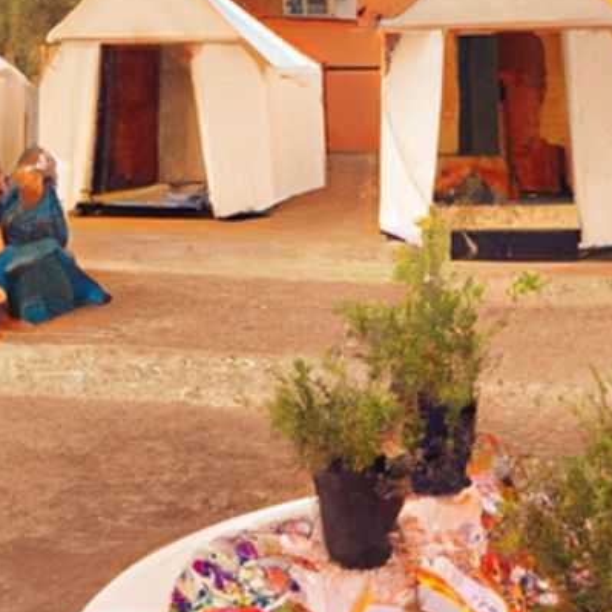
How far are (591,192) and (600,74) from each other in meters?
0.97

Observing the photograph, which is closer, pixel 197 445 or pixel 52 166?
pixel 197 445

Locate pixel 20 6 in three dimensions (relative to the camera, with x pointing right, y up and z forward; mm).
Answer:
(-4252, 4459, 20609)

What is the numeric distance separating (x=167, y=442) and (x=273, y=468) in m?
0.63

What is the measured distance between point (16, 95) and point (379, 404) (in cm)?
1227

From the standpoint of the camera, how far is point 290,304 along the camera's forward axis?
9307 millimetres

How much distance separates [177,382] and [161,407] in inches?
19.3

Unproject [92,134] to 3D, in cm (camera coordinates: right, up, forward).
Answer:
(-214, 173, 1393)

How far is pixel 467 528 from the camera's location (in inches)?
144

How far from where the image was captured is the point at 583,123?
11.0 metres

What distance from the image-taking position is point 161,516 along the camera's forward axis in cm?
522

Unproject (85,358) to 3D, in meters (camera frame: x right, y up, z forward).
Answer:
(-1.20, -0.28, 7.71)

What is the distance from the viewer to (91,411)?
6589 millimetres

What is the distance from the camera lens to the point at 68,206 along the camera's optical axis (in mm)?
14023

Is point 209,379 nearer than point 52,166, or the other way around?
point 209,379

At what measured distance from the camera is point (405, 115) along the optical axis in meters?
11.5

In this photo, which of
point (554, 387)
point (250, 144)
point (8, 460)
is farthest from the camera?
point (250, 144)

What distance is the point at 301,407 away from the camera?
3526mm

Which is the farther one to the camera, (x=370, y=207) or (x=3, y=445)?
(x=370, y=207)

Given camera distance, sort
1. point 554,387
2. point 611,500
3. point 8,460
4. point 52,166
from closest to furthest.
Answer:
point 611,500
point 8,460
point 554,387
point 52,166

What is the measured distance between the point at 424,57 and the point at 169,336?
4.14 m

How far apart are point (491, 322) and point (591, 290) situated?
153 centimetres

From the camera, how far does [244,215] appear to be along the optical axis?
550 inches
